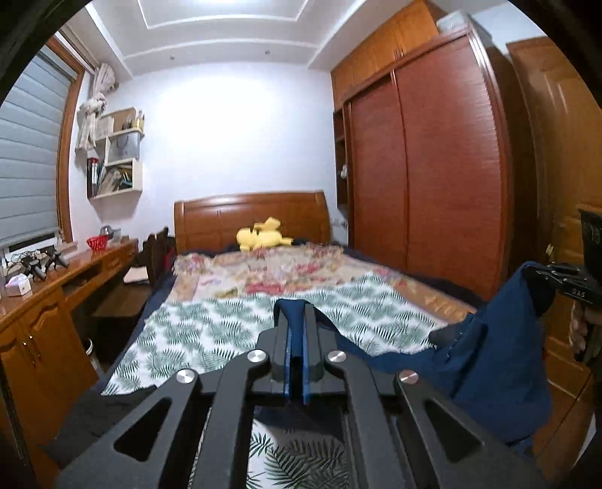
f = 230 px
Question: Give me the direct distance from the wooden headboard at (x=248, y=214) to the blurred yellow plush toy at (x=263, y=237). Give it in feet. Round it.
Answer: Just about 1 foot.

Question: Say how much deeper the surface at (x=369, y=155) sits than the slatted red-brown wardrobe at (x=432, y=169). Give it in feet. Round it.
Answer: Looks like 2 feet.

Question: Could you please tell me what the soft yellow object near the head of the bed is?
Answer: A plush toy

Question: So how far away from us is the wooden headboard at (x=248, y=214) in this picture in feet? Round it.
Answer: It's roughly 7 feet from the lens.

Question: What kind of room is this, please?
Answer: It is a bedroom.

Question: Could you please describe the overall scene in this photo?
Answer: A robot gripper is holding dark blue fabric over a bed with patterned bedding. A large wardrobe stands on the right, and a wooden desk with cabinets sits under a window on the left. Another gripper is partly visible at the right edge.

